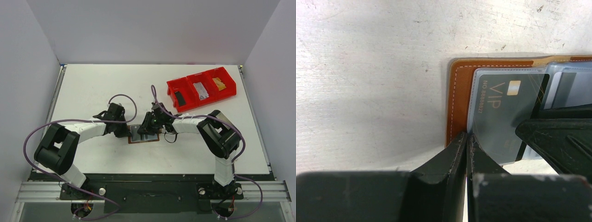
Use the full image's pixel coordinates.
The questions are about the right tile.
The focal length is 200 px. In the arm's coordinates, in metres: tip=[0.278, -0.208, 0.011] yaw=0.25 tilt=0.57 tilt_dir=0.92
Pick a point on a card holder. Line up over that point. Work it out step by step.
Card holder: at (457, 92)
Where the gripper would land: (464, 132)
Offset right in the picture ≈ -0.006 m
Offset up in the picture ≈ 0.037 m
Picture right, in the arm's axes = (cos(yaw), sin(yaw)) = (cos(0.25), sin(0.25)) = (0.969, 0.247)
Picture up, in the arm's axes = (-sin(yaw), cos(yaw)) = (-0.247, 0.969)
Move = offset right × picture right + offset up × picture up = -0.006 × (0.969, 0.247) + 0.037 × (-0.247, 0.969) = (-0.015, 0.034) m
Goal = tip + move = (0.278, -0.208) + (-0.015, 0.034) = (0.263, -0.174) m
Distance to move = √((-0.015)² + 0.034²) = 0.037 m
Lined up to begin with (within 0.02 m)? 0.037 ≥ 0.02, so no
